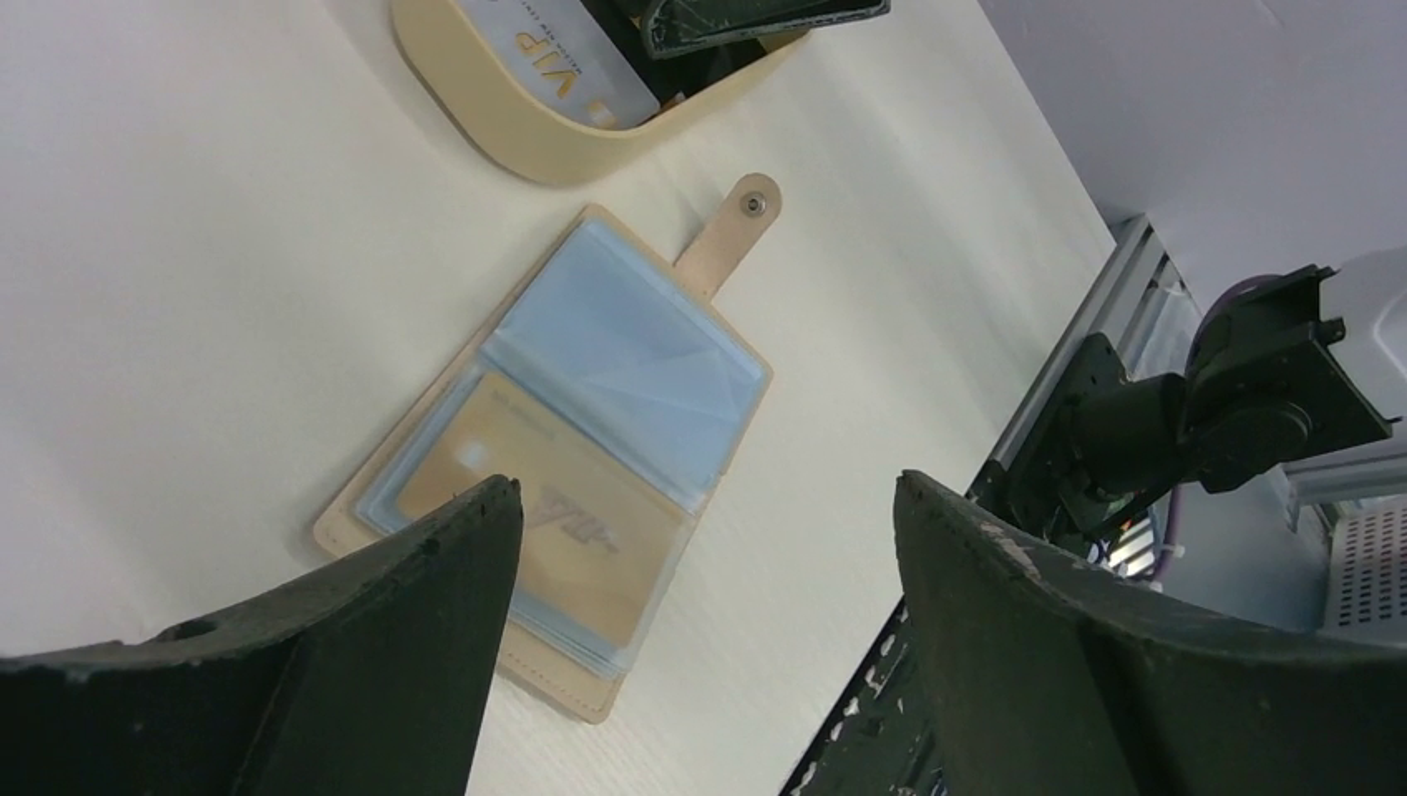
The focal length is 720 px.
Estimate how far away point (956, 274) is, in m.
0.422
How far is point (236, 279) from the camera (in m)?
0.201
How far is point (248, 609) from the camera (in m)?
0.081
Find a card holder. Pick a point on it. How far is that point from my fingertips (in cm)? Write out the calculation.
Where the fingertips would meet: pixel (705, 490), depth ≈ 14.9 cm
Card holder: pixel (593, 398), depth ≈ 24.8 cm
Forward = object depth - fingertip depth = 24.8 - 14.9 = 9.9 cm
Right of the fingertips ≈ -4.0 cm
Down from the fingertips ≈ -1.9 cm
Distance = √(forward² + right² + down²) = √(9.9² + (-4.0)² + (-1.9)²) = 10.8 cm
